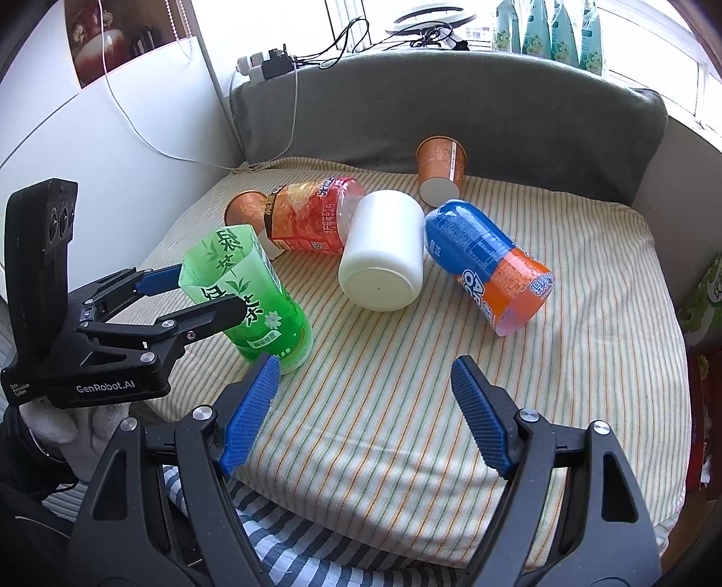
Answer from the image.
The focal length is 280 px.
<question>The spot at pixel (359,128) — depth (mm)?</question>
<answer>It's 427 mm away.</answer>
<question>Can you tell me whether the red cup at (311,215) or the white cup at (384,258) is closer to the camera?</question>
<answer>The white cup is closest.</answer>
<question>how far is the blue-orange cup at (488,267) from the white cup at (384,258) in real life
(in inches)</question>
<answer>I'd say 3.1 in.</answer>
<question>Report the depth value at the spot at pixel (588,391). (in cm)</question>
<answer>The spot at pixel (588,391) sits about 15.5 cm away.</answer>
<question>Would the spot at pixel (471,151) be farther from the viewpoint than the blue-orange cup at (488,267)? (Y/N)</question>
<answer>Y.</answer>
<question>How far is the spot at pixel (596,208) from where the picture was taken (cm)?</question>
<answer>About 27.2 cm from the camera.</answer>
